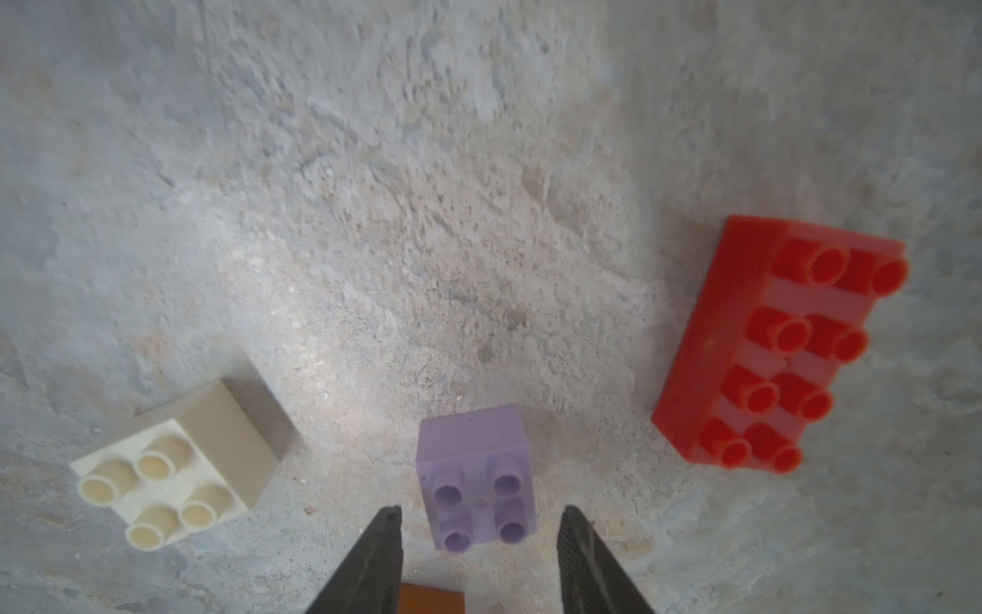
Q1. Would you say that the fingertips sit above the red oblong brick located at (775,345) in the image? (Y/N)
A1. N.

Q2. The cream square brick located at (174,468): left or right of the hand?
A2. Left.

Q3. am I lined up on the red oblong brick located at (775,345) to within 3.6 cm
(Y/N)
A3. N.

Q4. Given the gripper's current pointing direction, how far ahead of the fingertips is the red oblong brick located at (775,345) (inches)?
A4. Approximately 0.5 in.

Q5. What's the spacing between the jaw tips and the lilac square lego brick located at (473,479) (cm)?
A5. Approximately 1.1 cm.

